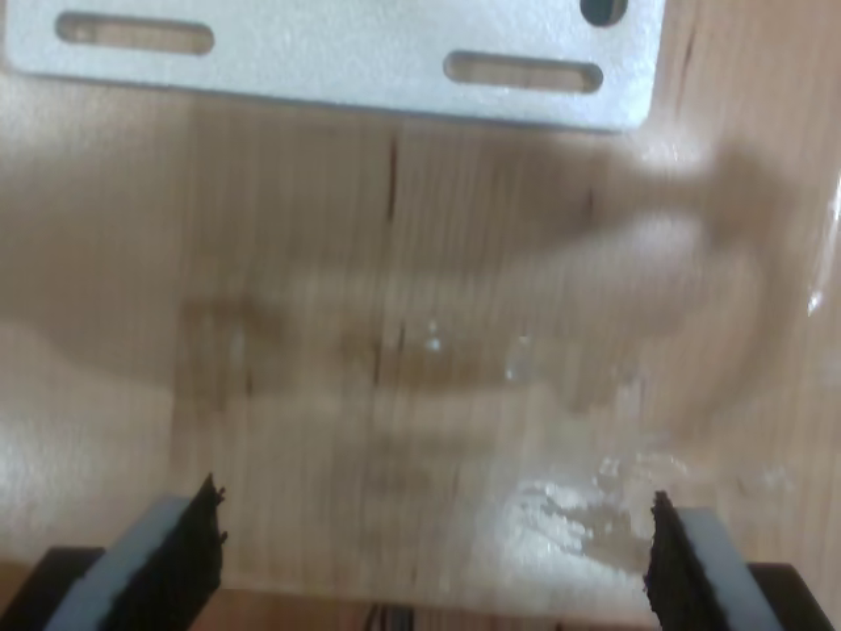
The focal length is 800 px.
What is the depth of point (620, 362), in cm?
17.3
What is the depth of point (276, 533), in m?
0.179
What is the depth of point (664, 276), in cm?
17.0
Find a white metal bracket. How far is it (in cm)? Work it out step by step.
Pixel: (327, 59)
Edges: (12, 65), (655, 65)
Apparent span = 655 - 12 = 643 px
True span ≈ 12.6 cm
Distance = focal length · true span / apparent span = 800 · 12.6 / 643 = 15.7 cm
